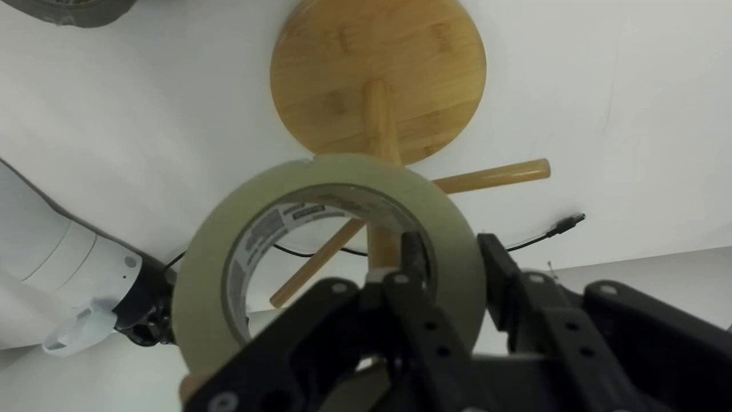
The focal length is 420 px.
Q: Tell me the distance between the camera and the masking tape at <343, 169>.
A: 0.17 metres.
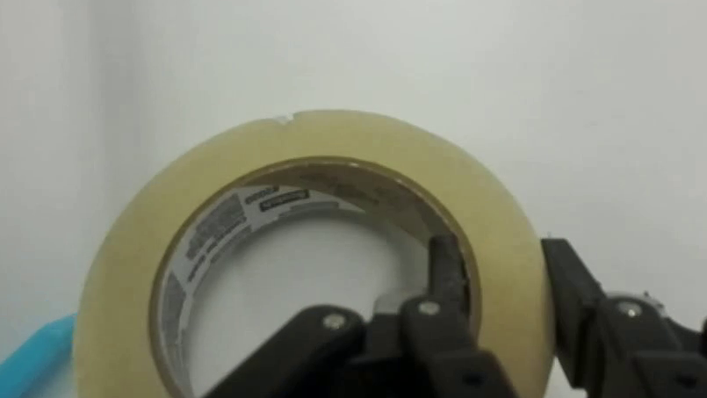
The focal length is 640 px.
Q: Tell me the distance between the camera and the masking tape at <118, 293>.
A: 0.15 metres.
